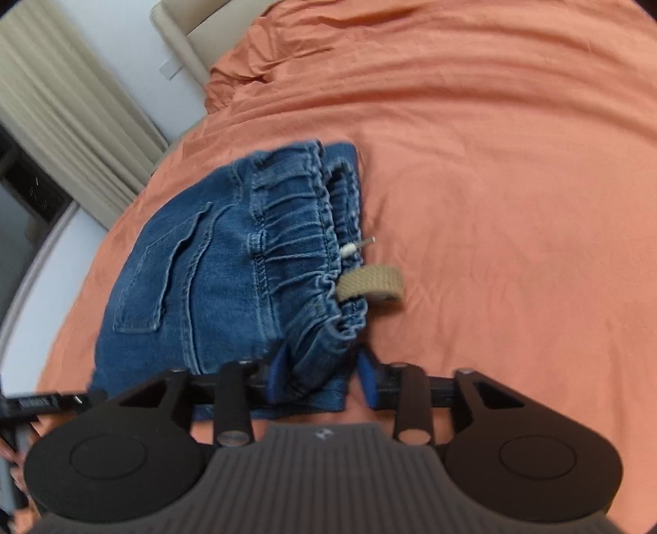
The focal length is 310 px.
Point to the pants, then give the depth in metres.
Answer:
[196, 279], 0.206 metres

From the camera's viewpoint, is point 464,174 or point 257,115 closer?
point 464,174

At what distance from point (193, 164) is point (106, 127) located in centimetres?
110.6

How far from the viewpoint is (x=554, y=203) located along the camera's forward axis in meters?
0.144

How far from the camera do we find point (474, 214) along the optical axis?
6.78 inches

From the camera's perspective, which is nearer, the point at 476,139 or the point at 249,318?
the point at 249,318

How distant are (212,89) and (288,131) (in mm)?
731

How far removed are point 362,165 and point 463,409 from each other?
0.221m

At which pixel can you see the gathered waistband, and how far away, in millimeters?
[304, 230], 189 millimeters

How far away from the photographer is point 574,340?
0.106 m

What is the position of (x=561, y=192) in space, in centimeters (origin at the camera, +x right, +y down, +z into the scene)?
(14.4, -5.2, 14.3)

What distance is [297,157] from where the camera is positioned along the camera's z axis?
225 millimetres

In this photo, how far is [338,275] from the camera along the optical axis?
16.1 centimetres

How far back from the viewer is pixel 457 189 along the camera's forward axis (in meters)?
0.189

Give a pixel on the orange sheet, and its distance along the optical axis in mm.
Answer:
(514,205), 159 mm

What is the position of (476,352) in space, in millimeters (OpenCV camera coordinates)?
(70, 35, 129)

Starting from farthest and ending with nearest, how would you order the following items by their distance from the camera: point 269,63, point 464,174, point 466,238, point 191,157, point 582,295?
point 269,63 → point 191,157 → point 464,174 → point 466,238 → point 582,295

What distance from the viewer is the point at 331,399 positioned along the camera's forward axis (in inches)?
5.86

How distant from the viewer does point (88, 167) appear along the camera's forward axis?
37.96 inches

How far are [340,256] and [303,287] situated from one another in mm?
27
